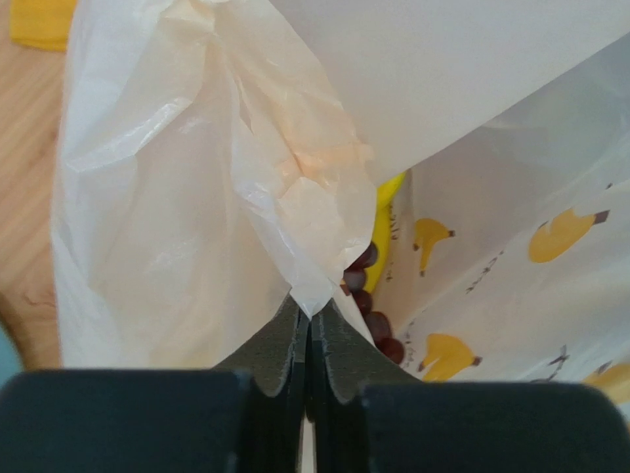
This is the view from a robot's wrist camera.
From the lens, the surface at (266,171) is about 112 mm away.
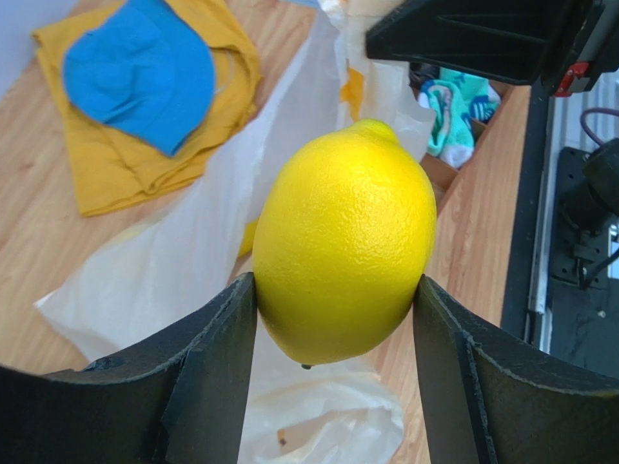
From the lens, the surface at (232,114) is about 568 mm away.
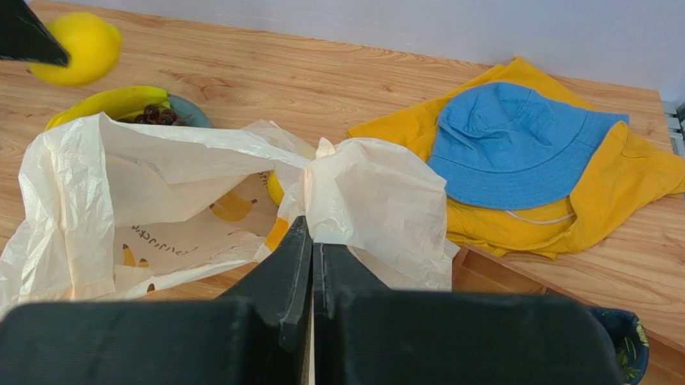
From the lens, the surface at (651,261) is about 510 mm away.
